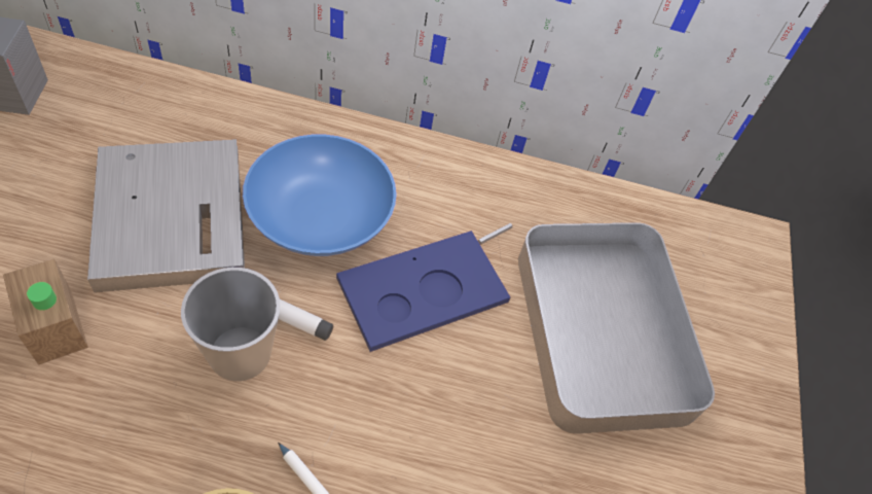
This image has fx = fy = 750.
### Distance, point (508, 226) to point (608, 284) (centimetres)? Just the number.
12.3

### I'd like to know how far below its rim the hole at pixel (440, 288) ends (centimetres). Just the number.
0.6

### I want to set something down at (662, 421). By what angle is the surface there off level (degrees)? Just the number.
90

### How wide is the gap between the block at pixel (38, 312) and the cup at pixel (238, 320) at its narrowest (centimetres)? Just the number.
9.9

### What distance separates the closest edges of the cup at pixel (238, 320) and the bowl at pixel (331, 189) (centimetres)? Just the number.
6.7

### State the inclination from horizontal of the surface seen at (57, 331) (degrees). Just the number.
90

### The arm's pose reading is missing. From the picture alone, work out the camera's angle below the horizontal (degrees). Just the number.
55

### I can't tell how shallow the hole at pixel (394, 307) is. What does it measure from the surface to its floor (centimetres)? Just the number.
0.5

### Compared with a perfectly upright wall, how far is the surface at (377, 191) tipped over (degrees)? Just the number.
44

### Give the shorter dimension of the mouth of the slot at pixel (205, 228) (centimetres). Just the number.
1.1

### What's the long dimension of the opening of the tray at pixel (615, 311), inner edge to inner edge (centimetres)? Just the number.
21.0

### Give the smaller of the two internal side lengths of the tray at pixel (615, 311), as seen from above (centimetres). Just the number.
14.7

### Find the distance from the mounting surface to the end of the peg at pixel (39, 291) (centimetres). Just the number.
1.5

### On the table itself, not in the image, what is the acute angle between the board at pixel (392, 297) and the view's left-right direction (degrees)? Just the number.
25

